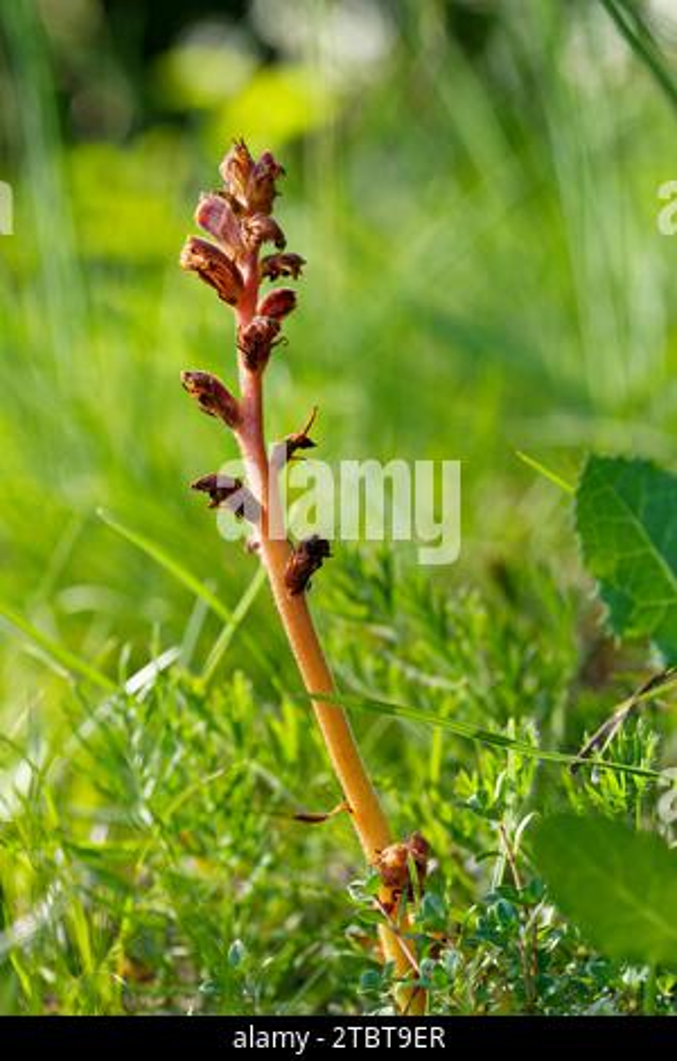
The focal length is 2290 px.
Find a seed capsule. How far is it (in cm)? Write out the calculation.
Position in the image: (213, 269)
Opposite edges: (186, 242), (240, 294)
Span in pixels = √((240 − 186)² + (294 − 242)²) = 75 px
Physical span ≈ 1.5 cm
Depth = focal length × physical span / span in pixels = 2290 × 1.5 / 75 = 45.8 cm
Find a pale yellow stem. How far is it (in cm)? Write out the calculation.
Position in the image: (310, 655)
Opposite edges: (249, 269), (411, 1007)
Span in pixels = √((411 − 249)² + (1007 − 269)²) = 756 px
Physical span ≈ 15.1 cm
Depth = focal length × physical span / span in pixels = 2290 × 15.1 / 756 = 45.7 cm
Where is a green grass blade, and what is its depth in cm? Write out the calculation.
Position in the image: (479, 734)
Opposite edges: (317, 694), (660, 775)
Span in pixels = √((660 − 317)² + (775 − 694)²) = 352 px
Physical span ≈ 7.1 cm
Depth = focal length × physical span / span in pixels = 2290 × 7.1 / 352 = 46.2 cm
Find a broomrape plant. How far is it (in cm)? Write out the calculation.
Position in the image: (262, 506)
Opposite edges: (229, 154), (405, 1007)
Span in pixels = √((405 − 229)² + (1007 − 154)²) = 871 px
Physical span ≈ 17.4 cm
Depth = focal length × physical span / span in pixels = 2290 × 17.4 / 871 = 45.7 cm
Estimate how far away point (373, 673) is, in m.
0.593
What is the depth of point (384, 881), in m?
0.463
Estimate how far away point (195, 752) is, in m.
0.541
